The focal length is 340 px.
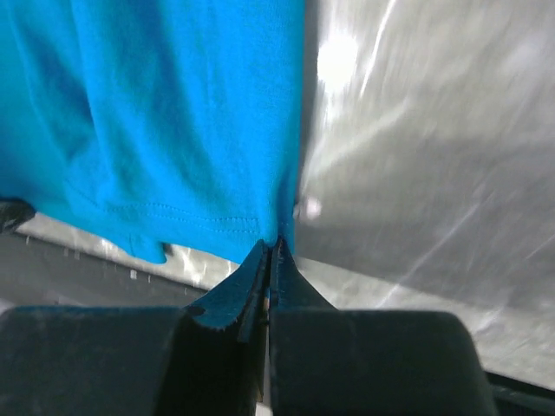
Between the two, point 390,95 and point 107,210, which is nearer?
point 390,95

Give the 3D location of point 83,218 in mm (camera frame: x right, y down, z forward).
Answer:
(-114, 7, 192)

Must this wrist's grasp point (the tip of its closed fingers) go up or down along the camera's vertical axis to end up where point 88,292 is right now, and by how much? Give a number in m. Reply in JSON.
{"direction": "down", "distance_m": 0.049}

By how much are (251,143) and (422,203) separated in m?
0.06

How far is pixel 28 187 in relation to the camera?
200 millimetres

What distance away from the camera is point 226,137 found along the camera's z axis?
127 millimetres

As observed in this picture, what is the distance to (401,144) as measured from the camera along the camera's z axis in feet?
0.34

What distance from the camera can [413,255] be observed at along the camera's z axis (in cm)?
12.8

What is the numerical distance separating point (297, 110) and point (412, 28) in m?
0.04

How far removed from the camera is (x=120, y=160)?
14.6 centimetres

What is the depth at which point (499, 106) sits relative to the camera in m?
0.09

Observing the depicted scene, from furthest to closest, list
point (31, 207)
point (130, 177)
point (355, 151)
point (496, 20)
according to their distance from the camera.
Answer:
point (31, 207), point (130, 177), point (355, 151), point (496, 20)

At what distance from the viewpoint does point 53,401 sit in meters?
0.03

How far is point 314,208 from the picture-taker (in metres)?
0.13

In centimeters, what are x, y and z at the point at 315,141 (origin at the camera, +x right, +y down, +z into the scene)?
(1.0, -2.2, 11.6)

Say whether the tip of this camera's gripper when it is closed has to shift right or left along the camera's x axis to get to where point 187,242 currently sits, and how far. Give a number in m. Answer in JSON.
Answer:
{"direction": "left", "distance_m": 0.043}

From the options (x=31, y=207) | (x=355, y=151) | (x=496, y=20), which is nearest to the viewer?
(x=496, y=20)

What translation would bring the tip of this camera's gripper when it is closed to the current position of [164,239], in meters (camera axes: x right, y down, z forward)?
(-0.057, -0.001, 0.026)

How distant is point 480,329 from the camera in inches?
5.36

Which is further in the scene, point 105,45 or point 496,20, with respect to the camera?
point 105,45

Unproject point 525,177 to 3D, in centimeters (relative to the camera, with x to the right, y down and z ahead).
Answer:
(6.9, -0.8, 9.7)

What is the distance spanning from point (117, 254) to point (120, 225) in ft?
0.17

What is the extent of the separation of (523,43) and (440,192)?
0.05 meters

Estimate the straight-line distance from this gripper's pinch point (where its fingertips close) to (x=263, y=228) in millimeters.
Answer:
16

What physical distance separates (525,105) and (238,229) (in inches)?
4.32

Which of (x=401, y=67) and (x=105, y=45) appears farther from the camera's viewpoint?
(x=105, y=45)

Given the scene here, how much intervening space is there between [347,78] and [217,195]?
0.07m
